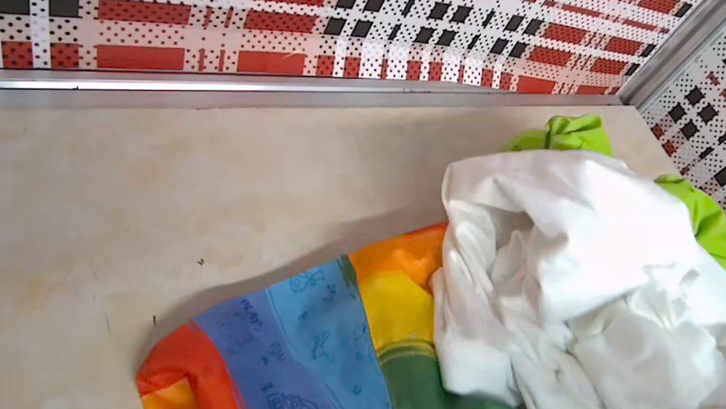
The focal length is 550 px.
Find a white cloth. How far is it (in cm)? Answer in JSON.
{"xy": [598, 323], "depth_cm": 35.1}
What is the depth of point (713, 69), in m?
0.775
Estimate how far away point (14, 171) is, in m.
0.365
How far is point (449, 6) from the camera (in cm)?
59.5
